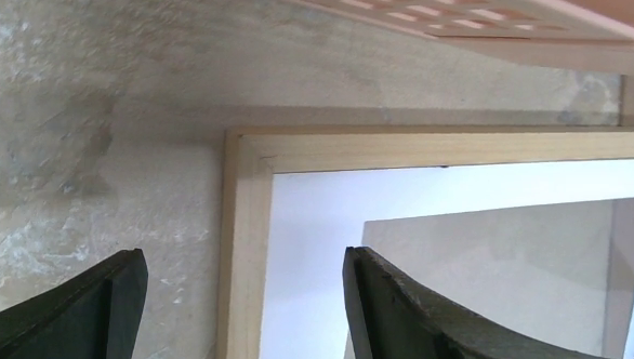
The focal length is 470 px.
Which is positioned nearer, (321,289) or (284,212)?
(284,212)

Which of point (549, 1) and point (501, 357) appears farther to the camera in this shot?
point (549, 1)

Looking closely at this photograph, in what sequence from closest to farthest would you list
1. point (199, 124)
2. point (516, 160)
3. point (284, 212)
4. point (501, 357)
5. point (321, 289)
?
point (501, 357) < point (199, 124) < point (284, 212) < point (321, 289) < point (516, 160)

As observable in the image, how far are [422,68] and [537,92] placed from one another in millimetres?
79

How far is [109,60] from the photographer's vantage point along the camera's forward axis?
0.502 ft

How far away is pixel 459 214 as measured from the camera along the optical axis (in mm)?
257

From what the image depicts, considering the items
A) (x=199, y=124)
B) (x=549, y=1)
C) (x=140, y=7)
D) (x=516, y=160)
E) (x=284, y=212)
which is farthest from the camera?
(x=516, y=160)

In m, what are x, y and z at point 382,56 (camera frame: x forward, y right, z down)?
(0.205, 0.028, -0.053)

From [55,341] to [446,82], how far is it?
19.6 cm

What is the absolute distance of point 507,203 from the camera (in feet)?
0.893

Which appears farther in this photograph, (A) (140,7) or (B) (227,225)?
(B) (227,225)

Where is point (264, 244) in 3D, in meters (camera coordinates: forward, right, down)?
(0.193, -0.022, 0.027)

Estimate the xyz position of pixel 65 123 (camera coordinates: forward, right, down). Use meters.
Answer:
(0.152, -0.087, -0.019)

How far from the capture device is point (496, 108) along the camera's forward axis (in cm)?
24.7

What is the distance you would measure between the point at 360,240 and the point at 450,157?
5.9 cm

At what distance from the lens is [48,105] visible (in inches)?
5.81

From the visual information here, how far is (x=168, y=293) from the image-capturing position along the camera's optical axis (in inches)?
7.42

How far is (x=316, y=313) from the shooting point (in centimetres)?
22.9

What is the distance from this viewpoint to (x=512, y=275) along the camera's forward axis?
29.5 cm

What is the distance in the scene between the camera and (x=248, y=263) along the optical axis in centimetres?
19.3

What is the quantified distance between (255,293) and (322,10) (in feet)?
0.399

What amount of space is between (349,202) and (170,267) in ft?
0.282

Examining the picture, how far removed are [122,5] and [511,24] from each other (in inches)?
4.96
